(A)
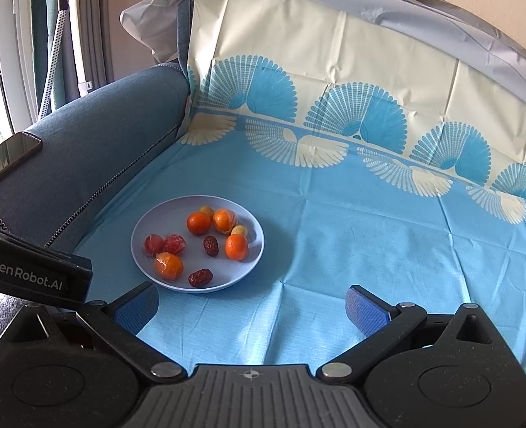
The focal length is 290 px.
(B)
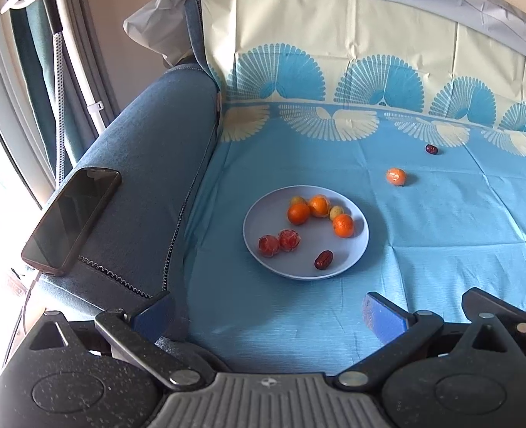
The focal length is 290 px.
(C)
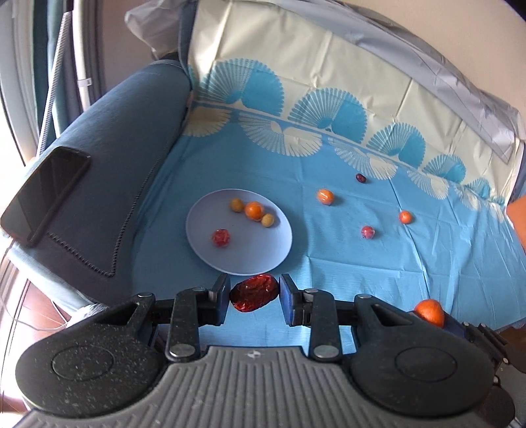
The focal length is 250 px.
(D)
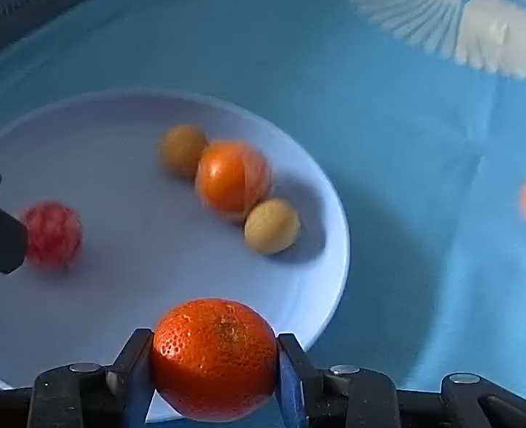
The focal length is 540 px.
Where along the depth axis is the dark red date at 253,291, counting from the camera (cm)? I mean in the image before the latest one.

About 13.6cm

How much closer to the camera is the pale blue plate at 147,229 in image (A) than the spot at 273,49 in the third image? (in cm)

16.1cm

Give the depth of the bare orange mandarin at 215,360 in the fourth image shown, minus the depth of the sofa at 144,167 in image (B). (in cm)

-27.4cm

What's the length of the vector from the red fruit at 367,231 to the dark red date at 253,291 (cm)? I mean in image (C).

About 46.2cm

